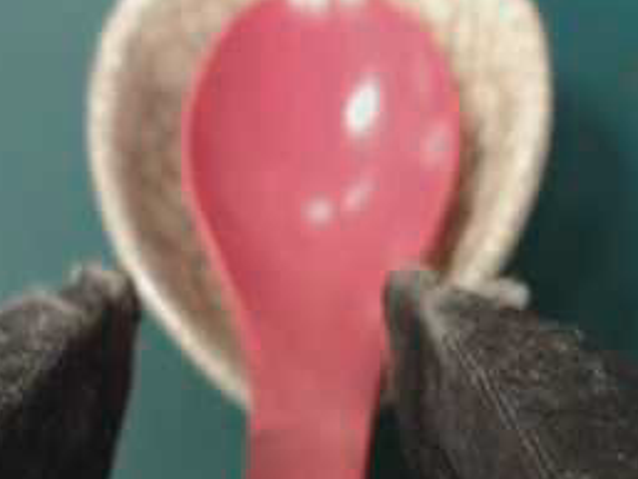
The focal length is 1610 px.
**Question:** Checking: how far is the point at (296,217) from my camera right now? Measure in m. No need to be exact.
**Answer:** Looks like 0.22 m.

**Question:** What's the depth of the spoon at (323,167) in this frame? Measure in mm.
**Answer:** Around 223 mm.

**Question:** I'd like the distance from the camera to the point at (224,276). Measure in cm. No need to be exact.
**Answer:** Roughly 21 cm from the viewpoint.

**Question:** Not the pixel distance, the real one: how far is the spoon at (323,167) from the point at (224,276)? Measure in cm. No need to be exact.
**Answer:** Best guess: 2 cm.

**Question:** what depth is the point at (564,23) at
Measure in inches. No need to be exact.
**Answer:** 11 in or so.

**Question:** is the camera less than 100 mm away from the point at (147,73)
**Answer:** No.

